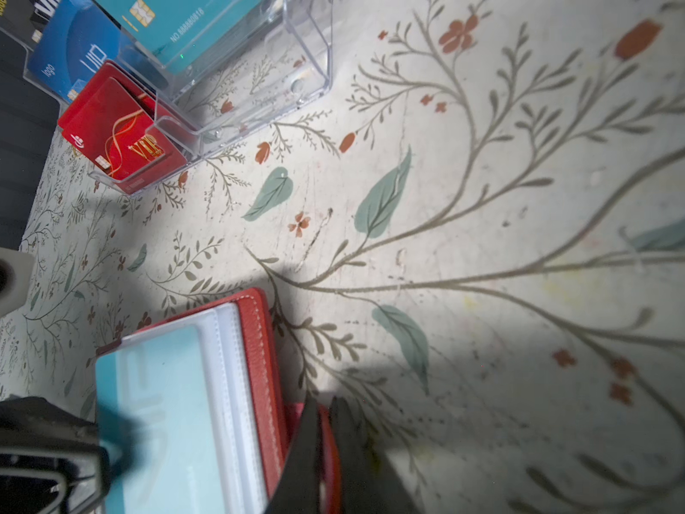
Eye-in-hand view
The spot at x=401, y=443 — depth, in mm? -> around 87 mm
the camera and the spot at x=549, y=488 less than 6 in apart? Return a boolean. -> true
